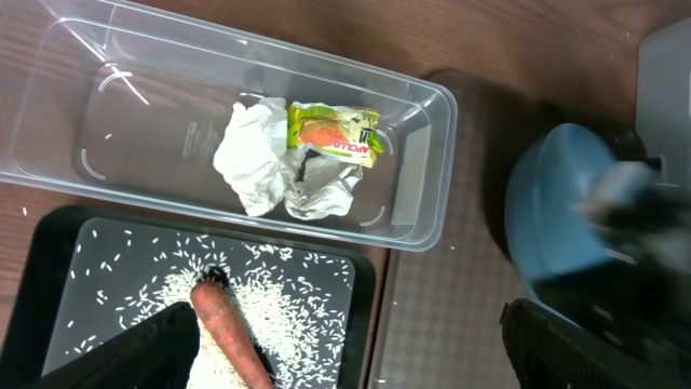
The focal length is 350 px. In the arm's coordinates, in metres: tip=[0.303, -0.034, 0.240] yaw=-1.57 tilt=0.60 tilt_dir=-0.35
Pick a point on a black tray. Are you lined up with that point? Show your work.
Black tray: at (46, 277)
Where the gripper would land if lowered straight down: (287, 257)
Error right in the image ≈ -0.195 m
Error up in the image ≈ -0.014 m
Image right, in the arm's axes = (cos(yaw), sin(yaw)) = (cos(-1.57), sin(-1.57)) = (0.001, -1.000)
Image up, in the arm's axes = (-sin(yaw), cos(yaw)) = (1.000, 0.001)
Move = error right * image right + error up * image up = -0.195 * (0.001, -1.000) + (-0.014) * (1.000, 0.001) = (-0.014, 0.195) m
New position = tip + move = (0.303, -0.034) + (-0.014, 0.195) = (0.289, 0.161) m
Distance to move = sqrt((-0.014)^2 + 0.195^2) = 0.196 m
Lined up (within 0.02 m)? 0.196 >= 0.02, so no
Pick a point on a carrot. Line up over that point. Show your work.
Carrot: at (214, 309)
Where the gripper would land if lowered straight down: (287, 257)
Error right in the image ≈ -0.061 m
Error up in the image ≈ -0.041 m
Image right, in the arm's axes = (cos(yaw), sin(yaw)) = (cos(-1.57), sin(-1.57)) = (0.001, -1.000)
Image up, in the arm's axes = (-sin(yaw), cos(yaw)) = (1.000, 0.001)
Move = error right * image right + error up * image up = -0.061 * (0.001, -1.000) + (-0.041) * (1.000, 0.001) = (-0.041, 0.061) m
New position = tip + move = (0.303, -0.034) + (-0.041, 0.061) = (0.262, 0.027) m
Distance to move = sqrt((-0.041)^2 + 0.061^2) = 0.073 m
Lined up before moving (within 0.02 m)? 0.073 >= 0.02, so no
